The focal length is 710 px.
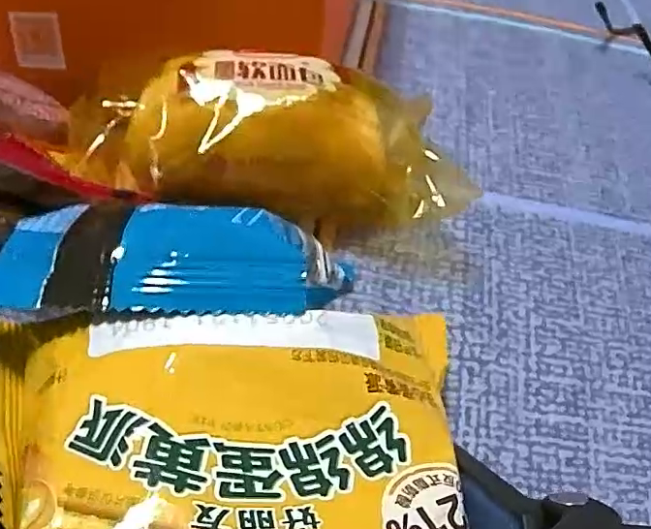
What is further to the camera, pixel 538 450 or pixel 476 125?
pixel 476 125

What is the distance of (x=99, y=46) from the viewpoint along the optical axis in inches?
9.16

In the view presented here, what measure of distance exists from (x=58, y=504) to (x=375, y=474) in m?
0.047

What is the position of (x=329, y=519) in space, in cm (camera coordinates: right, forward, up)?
(0.1, 9.8, -3.6)

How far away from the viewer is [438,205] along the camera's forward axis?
19.8cm

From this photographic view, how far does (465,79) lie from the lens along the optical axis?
0.304m

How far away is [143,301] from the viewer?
0.398 ft

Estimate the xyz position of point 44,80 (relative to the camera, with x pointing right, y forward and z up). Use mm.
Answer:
(-101, 245, 68)

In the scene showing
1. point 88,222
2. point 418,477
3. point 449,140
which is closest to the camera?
point 418,477

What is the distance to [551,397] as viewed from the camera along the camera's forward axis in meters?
0.185

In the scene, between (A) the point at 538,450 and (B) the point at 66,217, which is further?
(A) the point at 538,450

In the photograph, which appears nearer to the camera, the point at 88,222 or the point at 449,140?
the point at 88,222

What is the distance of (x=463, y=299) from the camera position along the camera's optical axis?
0.685 ft

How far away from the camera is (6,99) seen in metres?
0.185

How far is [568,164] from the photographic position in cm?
26.4

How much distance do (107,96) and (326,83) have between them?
0.083 m

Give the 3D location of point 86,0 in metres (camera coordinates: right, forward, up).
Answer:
(-0.077, 0.220, 0.089)

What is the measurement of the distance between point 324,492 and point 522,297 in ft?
0.416

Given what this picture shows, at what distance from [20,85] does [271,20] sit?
8.0 centimetres

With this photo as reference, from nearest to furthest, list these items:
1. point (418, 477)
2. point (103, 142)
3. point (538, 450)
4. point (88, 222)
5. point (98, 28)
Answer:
point (418, 477) → point (88, 222) → point (538, 450) → point (103, 142) → point (98, 28)

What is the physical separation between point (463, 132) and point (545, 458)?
0.142 meters

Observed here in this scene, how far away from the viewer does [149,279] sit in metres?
0.130

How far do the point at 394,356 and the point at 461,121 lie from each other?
174mm
